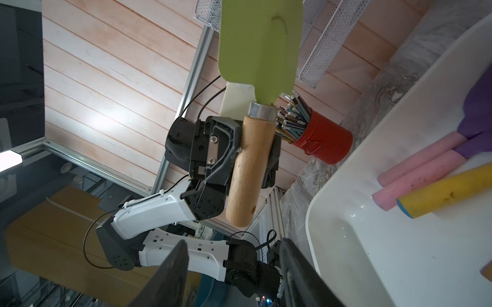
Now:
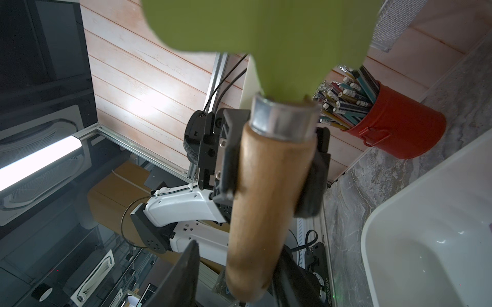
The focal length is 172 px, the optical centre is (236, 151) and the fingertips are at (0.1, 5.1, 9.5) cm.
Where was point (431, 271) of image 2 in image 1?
[348, 238]
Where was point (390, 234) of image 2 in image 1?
[324, 215]
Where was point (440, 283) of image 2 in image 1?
[353, 243]
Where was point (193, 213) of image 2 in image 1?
[165, 216]
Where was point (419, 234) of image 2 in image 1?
[341, 212]
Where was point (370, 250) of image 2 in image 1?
[311, 228]
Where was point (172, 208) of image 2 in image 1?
[142, 216]
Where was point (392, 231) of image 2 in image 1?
[325, 212]
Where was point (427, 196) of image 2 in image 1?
[342, 182]
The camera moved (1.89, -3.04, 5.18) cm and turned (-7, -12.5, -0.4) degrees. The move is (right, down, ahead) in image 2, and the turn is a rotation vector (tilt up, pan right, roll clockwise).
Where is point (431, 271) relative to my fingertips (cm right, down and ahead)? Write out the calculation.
In image 1: (348, 238)
Lens distortion: small
Corrected for the turn = (348, 238) rotated by (7, 12.5, 0.4) degrees = (401, 227)
Shift in y = 227 - 271 = -44 px
Pixels from centre = 227 - 151 = 76 px
Depth = (focal length × move down - pixels from centre × move ahead) / shift = (172 × (-3.04) - 76 × 5.18) / (-44) = (-522.88 - 393.68) / (-44) = -916.56 / (-44) = 20.8 cm
Right of the camera ≈ 23.7 cm
Down from the camera ≈ 13.5 cm
From the fingertips = (right, down, depth) - fingertips = (23.7, 13.5, 20.8) - (0.1, 5.1, 9.5) = (23.6, 8.4, 11.3) cm
Between the fingers? no
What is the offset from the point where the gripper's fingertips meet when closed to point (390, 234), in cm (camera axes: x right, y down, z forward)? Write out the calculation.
In image 1: (324, 215)
Lens distortion: small
Corrected for the turn = (324, 215) rotated by (7, 12.5, 0.4) degrees = (373, 200)
Shift in y = 200 - 234 = -34 px
Pixels from centre = 200 - 151 = 49 px
Depth = (focal length × move down - pixels from centre × move ahead) / shift = (172 × (-3.04) - 49 × 5.18) / (-34) = (-522.88 - 253.82) / (-34) = -776.7 / (-34) = 22.8 cm
Right of the camera ≈ 20.6 cm
Down from the camera ≈ 10.4 cm
From the fingertips = (right, down, depth) - fingertips = (20.6, 10.4, 22.8) - (0.1, 5.1, 9.5) = (20.5, 5.3, 13.3) cm
Between the fingers? no
